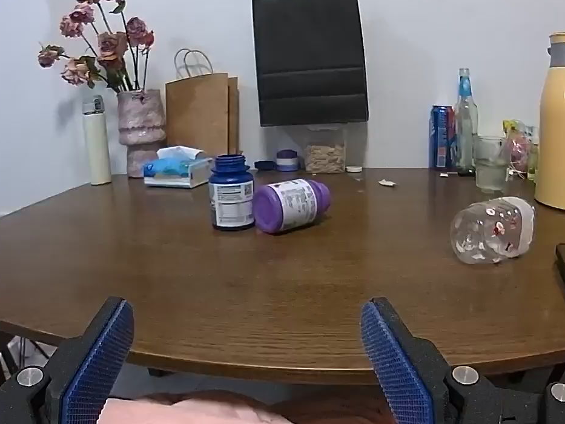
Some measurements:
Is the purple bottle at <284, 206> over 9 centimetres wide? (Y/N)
N
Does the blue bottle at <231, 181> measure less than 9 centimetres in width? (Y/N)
Y
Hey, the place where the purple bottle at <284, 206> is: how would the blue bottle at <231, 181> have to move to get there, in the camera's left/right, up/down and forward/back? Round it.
7 centimetres to the right, then 3 centimetres down, then 3 centimetres back
